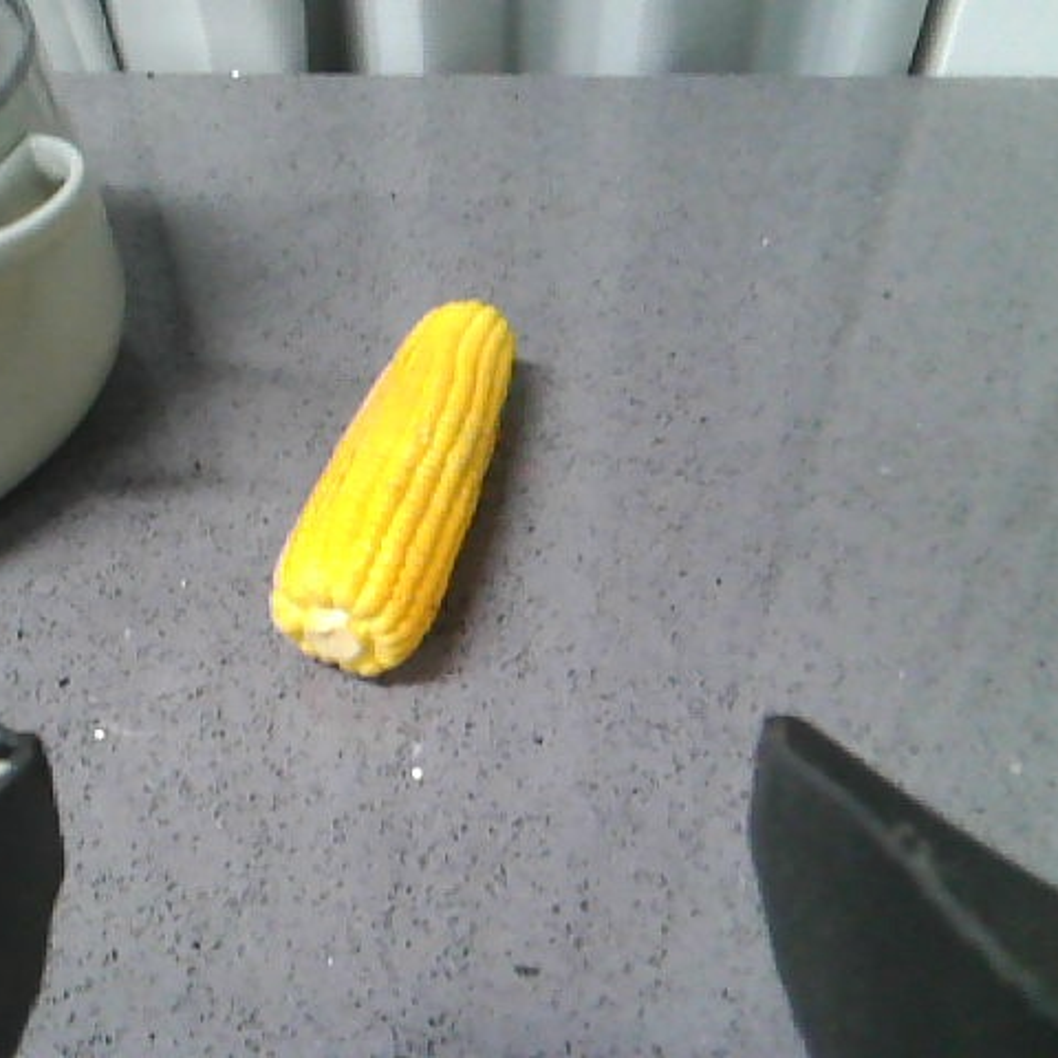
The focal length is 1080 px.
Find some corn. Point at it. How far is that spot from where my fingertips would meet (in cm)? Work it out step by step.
Where the fingertips would meet: pixel (403, 799), depth ≈ 11.7 cm
Corn: pixel (371, 549), depth ≈ 31.0 cm
Forward = object depth − fingertip depth = 31.0 − 11.7 = 19.3 cm
Right of the fingertips ≈ -0.8 cm
Down from the fingertips ≈ -1.9 cm
Straight-line distance = √(forward² + right² + down²) = √(19.3² + (-0.8)² + (-1.9)²) = 19.4 cm
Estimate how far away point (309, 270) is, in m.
0.487
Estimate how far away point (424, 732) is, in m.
0.319
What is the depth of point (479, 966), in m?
0.273
